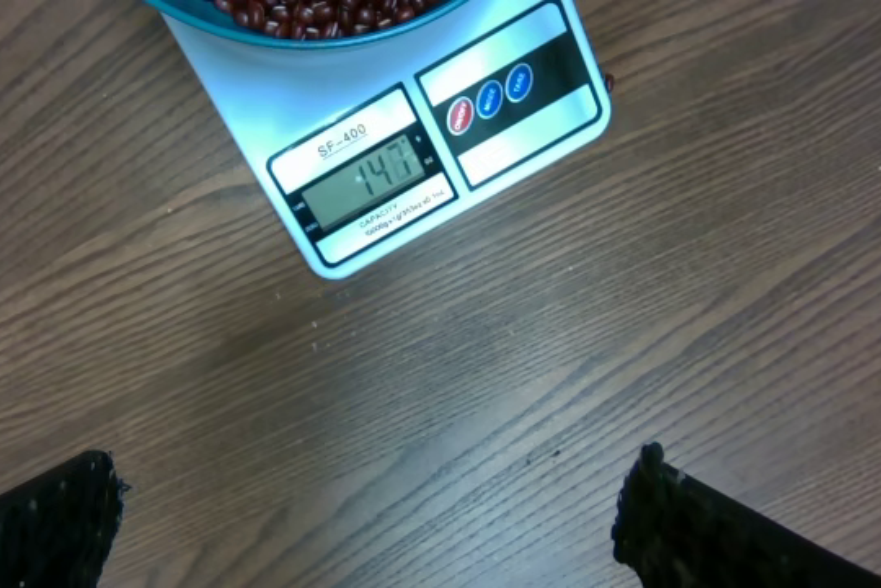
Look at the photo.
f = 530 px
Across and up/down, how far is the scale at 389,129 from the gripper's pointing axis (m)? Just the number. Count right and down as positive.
(0.004, -0.036)
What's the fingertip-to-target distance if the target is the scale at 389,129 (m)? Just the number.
0.171
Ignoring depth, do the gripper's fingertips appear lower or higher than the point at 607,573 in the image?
higher
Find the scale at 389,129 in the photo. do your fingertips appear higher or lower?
lower
